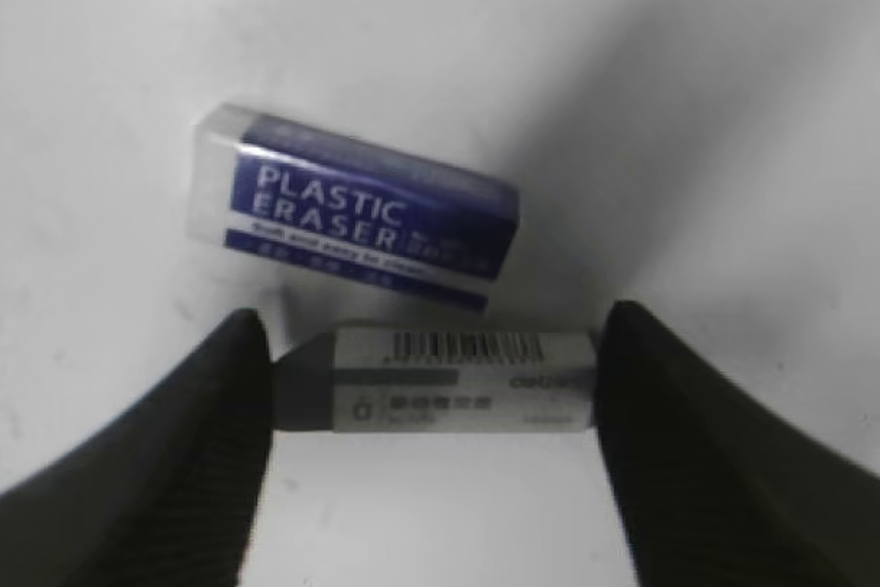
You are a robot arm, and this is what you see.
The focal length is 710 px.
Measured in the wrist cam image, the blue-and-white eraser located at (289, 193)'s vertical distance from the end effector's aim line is 0.031 m up.
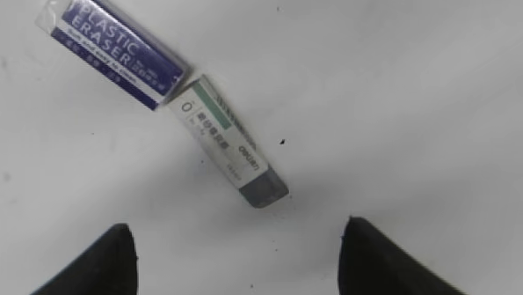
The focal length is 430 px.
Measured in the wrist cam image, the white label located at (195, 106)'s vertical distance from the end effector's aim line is 0.023 m up.
